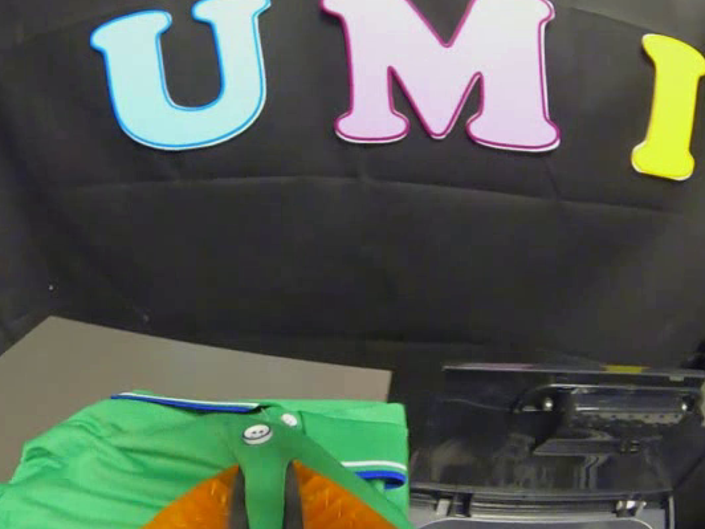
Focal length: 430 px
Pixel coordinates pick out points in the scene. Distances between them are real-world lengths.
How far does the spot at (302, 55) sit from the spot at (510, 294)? 0.597 m
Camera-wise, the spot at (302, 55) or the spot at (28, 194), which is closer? The spot at (302, 55)
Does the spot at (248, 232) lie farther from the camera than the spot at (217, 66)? Yes
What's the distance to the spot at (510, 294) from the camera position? 0.787 m
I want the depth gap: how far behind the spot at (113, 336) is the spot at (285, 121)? 0.289 m
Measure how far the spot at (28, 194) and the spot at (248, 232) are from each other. 0.499 m
